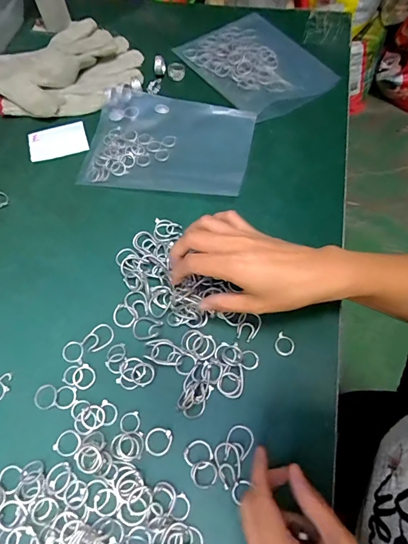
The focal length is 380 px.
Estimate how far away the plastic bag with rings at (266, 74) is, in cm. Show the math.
Opposite edges: (173, 49), (339, 79)
Physical size ≈ 23.8 cm
Size in the image = √((339 - 173)² + (79 - 49)²) = 169 px
Depth = focal length · physical size / size in the image = 380 · 23.8 / 169 = 53.5 cm
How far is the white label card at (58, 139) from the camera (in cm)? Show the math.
Opposite edges: (29, 149), (86, 136)
Physical size ≈ 7.7 cm
Size in the image = √((86 - 29)² + (149 - 136)²) = 58 px
Depth = focal length · physical size / size in the image = 380 · 7.7 / 58 = 50.4 cm
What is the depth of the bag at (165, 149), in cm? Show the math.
Opposite edges: (93, 135), (247, 164)
Physical size ≈ 19.7 cm
Size in the image = √((247 - 93)² + (164 - 135)²) = 157 px
Depth = focal length · physical size / size in the image = 380 · 19.7 / 157 = 47.7 cm
